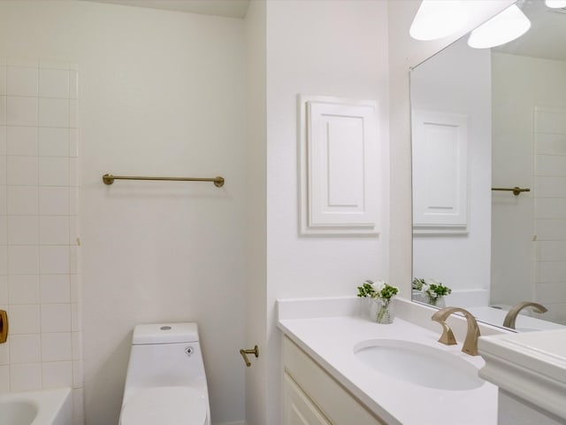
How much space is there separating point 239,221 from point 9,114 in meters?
1.32

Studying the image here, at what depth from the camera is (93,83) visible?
218cm

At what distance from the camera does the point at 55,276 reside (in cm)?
211

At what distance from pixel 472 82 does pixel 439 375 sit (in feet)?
3.41

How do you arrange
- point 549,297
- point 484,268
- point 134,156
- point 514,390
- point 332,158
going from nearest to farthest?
point 514,390, point 549,297, point 484,268, point 332,158, point 134,156

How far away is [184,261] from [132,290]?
32 centimetres

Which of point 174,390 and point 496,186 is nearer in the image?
point 496,186

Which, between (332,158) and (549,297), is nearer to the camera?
(549,297)

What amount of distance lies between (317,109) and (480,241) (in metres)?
0.90

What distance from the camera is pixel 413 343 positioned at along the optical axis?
56.8 inches

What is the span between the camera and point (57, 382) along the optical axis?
82.7 inches

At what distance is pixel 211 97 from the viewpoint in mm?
2365

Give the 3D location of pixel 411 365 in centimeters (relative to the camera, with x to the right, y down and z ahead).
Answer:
(47, 55, 144)

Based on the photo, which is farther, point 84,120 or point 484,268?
point 84,120

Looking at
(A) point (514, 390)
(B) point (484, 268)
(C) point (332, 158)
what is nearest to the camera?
(A) point (514, 390)

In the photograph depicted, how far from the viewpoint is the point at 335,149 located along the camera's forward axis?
73.2 inches

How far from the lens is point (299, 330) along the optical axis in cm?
162

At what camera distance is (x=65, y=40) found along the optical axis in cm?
215

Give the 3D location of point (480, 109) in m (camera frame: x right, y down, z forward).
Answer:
(0.70, -0.36, 1.41)

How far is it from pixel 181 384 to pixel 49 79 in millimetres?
1752

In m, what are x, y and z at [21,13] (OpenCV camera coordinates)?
(-1.37, -1.04, 2.09)

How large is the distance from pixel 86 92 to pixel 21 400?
1.61 m

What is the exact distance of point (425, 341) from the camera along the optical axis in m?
1.46
